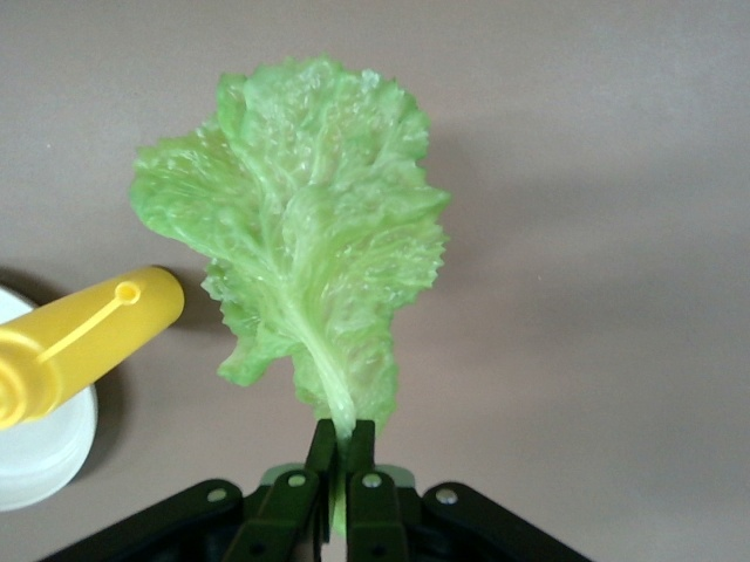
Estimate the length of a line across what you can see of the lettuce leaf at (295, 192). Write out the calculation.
Real span ≈ 12.4 cm
Endpoints: (234, 74), (396, 385)
Span in the image = √((396 - 234)² + (385 - 74)²) = 351 px
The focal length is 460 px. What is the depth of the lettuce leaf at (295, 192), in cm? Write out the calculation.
Depth = focal length × real span / span in the image = 460 × 12.4 / 351 = 16.3 cm
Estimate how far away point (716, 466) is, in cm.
36.6
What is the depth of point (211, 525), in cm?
10.2
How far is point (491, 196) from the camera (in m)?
0.32
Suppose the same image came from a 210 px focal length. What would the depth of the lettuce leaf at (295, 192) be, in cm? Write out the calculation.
Depth = focal length × real span / span in the image = 210 × 12.4 / 351 = 7.4 cm
